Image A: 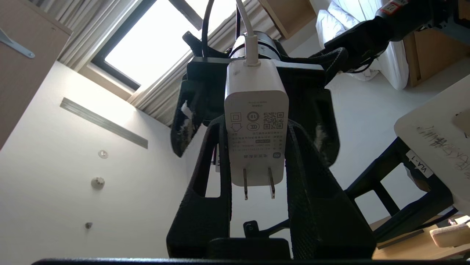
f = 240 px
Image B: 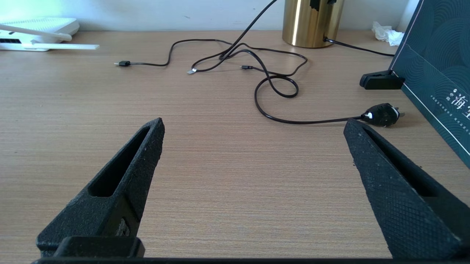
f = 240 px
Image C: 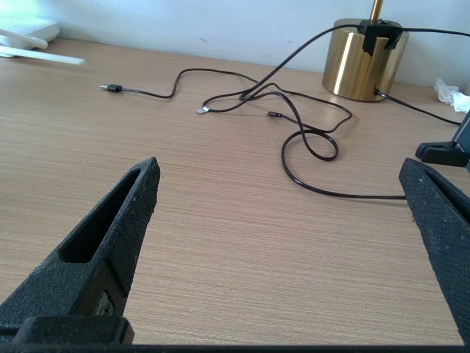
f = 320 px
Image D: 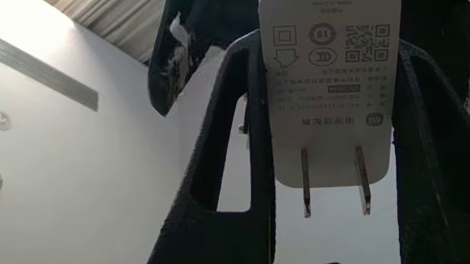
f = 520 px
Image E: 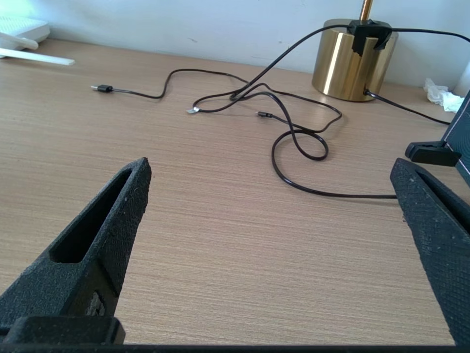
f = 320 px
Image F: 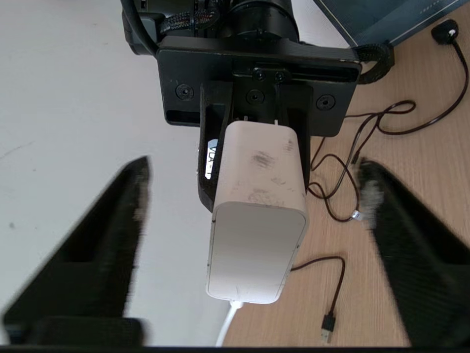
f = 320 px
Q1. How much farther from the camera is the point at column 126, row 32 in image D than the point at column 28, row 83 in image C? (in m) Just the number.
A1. 2.37

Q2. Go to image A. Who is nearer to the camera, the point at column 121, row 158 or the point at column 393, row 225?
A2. point at column 393, row 225

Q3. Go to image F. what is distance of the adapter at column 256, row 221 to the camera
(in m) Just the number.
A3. 0.10

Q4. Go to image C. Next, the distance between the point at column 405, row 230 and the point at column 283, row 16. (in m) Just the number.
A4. 0.43

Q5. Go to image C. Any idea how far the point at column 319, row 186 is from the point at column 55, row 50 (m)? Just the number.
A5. 0.54

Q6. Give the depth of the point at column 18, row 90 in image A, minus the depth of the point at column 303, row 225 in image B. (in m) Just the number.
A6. 0.46

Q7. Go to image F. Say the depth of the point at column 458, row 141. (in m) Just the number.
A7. 0.39

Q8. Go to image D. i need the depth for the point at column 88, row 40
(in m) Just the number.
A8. 2.71

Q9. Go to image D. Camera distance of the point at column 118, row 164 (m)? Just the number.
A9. 2.42

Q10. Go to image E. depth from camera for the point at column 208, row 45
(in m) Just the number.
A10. 0.61

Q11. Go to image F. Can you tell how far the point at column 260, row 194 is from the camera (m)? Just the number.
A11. 0.10

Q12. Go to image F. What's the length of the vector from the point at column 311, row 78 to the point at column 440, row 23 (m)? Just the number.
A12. 0.46

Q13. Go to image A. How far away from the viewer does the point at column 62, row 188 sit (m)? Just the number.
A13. 1.53

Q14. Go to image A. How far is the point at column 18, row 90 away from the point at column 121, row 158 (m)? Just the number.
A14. 1.47

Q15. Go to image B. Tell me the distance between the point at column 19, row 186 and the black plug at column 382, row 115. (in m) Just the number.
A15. 0.44

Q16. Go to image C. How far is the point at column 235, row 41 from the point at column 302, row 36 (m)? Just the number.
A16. 0.13

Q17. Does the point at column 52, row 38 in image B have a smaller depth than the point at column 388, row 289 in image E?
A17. no

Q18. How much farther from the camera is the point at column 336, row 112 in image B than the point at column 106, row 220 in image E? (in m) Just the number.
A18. 0.26

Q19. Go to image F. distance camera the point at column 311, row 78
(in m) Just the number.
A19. 0.18

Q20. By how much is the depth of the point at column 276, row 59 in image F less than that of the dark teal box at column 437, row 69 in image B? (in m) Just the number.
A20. 0.14

